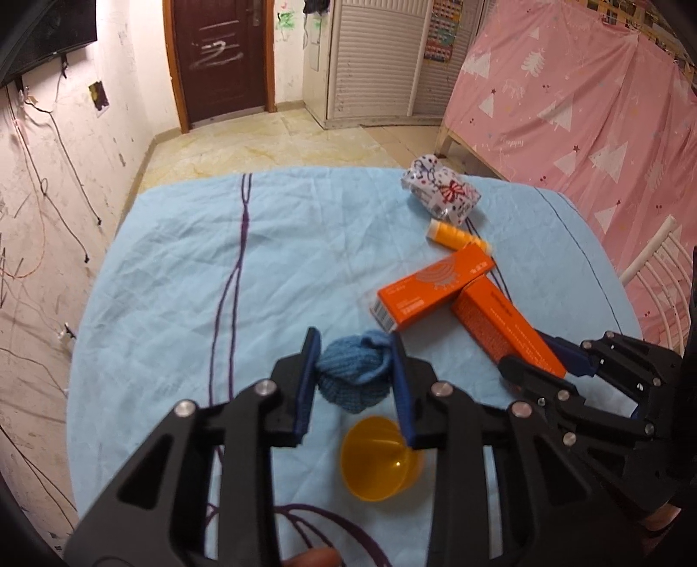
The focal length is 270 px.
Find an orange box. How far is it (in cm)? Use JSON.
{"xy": [407, 300], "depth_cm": 15.1}
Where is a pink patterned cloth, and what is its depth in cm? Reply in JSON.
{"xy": [526, 87], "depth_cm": 95.4}
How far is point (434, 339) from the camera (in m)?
0.162
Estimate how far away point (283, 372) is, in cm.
8.8
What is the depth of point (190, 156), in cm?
158.4
